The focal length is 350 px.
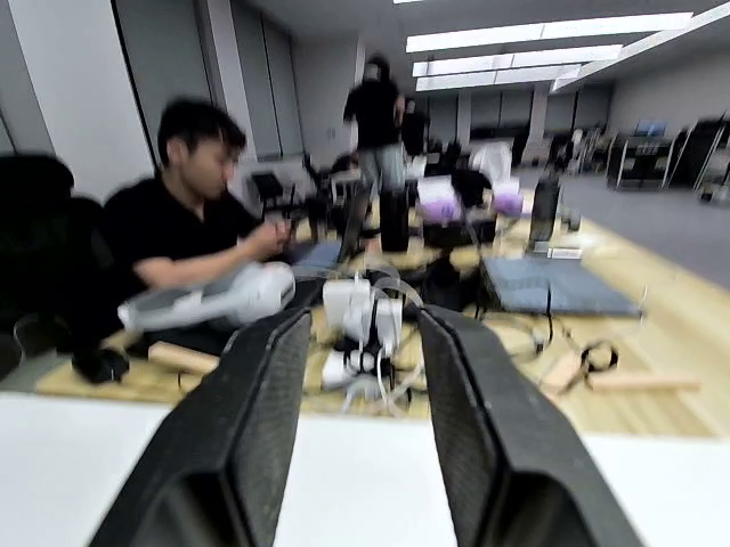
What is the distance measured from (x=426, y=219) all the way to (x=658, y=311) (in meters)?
0.642

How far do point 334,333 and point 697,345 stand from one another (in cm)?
56.8

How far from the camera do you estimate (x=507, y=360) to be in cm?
6.8

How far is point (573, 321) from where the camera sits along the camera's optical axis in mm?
609

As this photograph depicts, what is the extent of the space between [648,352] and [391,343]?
15.20 inches

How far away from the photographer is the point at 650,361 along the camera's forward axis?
50.0cm

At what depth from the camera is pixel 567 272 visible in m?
0.795

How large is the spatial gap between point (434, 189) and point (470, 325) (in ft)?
3.586

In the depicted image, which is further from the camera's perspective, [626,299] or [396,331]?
[626,299]

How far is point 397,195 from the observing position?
3.375 ft

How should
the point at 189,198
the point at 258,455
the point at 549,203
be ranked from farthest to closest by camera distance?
the point at 549,203
the point at 189,198
the point at 258,455

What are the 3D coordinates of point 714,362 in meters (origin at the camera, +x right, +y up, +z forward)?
(0.500, -0.099, 0.489)

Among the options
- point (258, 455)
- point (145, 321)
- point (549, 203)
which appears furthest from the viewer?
point (549, 203)

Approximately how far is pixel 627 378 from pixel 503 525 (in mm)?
524

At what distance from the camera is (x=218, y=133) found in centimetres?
89.2

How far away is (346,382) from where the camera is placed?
0.465m

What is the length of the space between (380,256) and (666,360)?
70.8cm

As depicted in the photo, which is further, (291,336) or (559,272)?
(559,272)

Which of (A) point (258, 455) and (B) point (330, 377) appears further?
(B) point (330, 377)

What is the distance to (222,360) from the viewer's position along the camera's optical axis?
0.228ft

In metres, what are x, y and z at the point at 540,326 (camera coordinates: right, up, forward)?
(0.305, -0.058, 0.604)

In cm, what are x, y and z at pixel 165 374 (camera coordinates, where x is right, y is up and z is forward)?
(-30.5, -12.4, 53.2)

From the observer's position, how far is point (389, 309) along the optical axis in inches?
20.52
